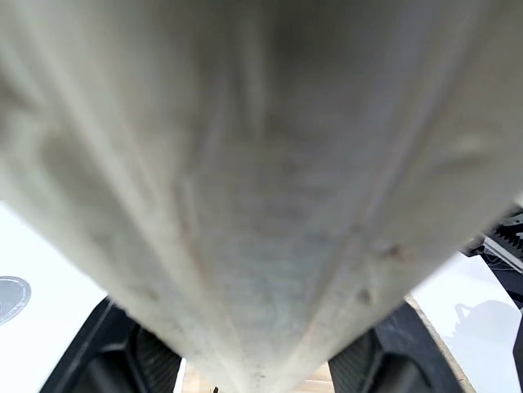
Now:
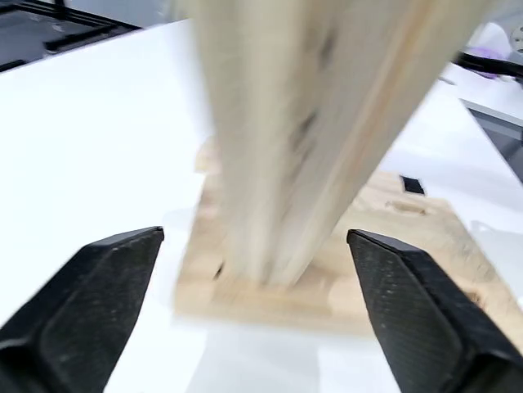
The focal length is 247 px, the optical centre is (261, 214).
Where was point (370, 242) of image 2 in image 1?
on the gripper
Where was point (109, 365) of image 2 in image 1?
on the gripper
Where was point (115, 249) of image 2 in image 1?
on the gripper
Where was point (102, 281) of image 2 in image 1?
on the gripper
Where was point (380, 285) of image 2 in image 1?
on the gripper
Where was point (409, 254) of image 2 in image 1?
on the gripper
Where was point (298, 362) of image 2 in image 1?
out of view
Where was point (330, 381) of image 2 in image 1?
out of view
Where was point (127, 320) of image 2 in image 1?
on the gripper
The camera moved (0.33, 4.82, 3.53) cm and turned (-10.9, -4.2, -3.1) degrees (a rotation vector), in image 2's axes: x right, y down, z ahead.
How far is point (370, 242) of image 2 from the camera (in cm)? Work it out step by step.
Match in image 1: it moves with the camera, so can't triangulate
Depth by eye ≈ 8.1 cm
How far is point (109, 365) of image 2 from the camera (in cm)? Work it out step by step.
Match in image 1: it moves with the camera, so can't triangulate
Depth by eye ≈ 6.8 cm
